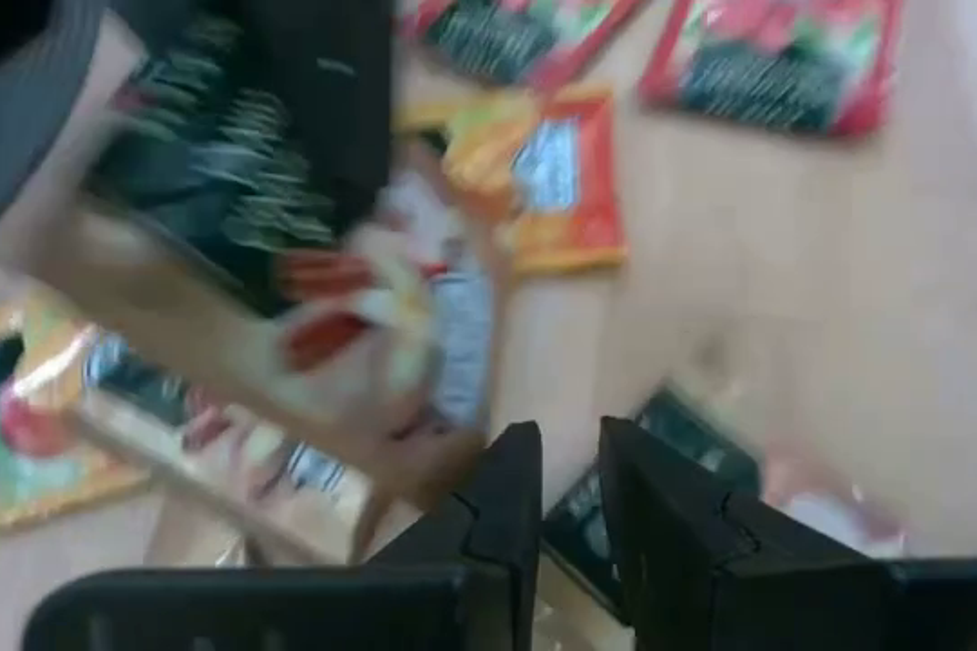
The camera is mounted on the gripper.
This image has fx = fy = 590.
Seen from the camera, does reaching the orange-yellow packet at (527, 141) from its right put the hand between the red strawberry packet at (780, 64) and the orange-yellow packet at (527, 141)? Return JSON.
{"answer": "yes"}
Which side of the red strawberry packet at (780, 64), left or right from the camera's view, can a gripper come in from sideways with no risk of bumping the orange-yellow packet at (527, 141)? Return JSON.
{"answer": "right"}
